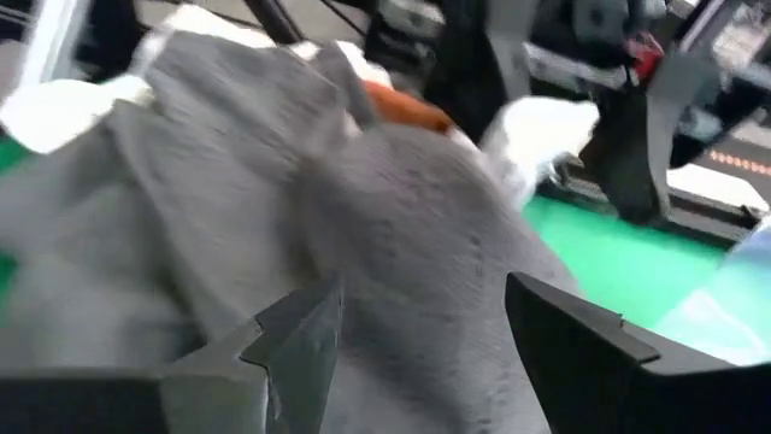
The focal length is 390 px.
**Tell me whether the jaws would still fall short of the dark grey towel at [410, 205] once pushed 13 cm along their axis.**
No

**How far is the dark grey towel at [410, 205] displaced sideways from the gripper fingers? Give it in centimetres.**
Left 0.2 cm

